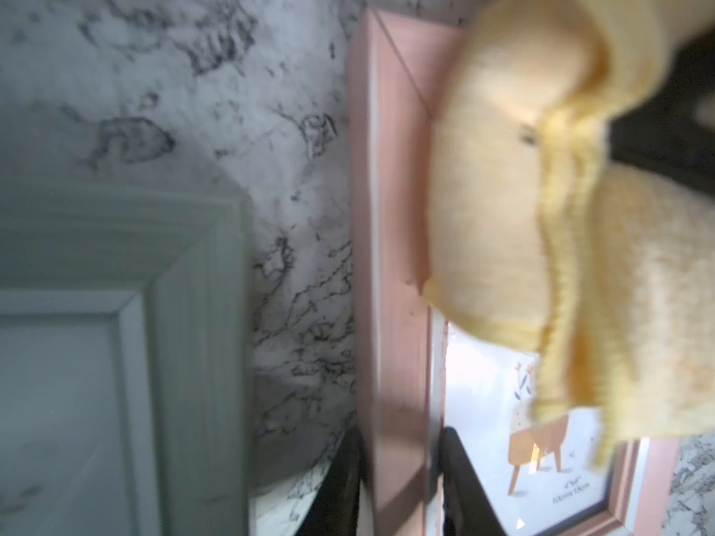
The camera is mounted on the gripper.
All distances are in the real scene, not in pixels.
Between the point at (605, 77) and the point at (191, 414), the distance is ten centimetres.
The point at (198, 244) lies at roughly six centimetres from the camera.
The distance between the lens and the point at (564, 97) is five centimetres.
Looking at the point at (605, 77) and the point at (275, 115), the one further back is the point at (275, 115).
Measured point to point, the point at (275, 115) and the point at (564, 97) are six centimetres apart.
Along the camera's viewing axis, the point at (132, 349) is six centimetres out.
